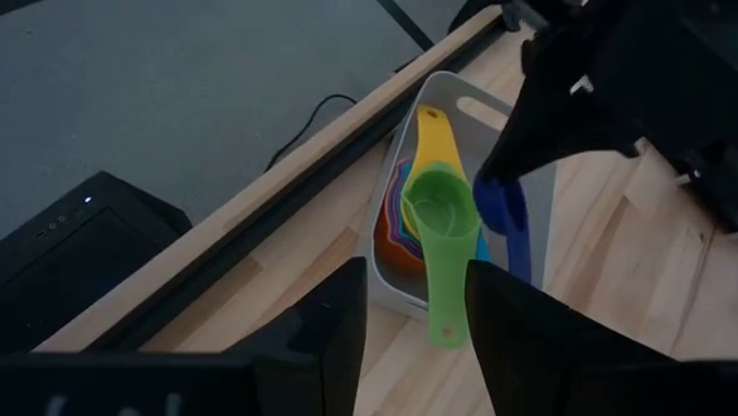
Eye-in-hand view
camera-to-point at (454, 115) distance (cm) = 38
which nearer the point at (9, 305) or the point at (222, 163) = point at (9, 305)
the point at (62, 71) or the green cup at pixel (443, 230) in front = green cup at pixel (443, 230)
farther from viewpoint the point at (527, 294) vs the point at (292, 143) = point at (292, 143)
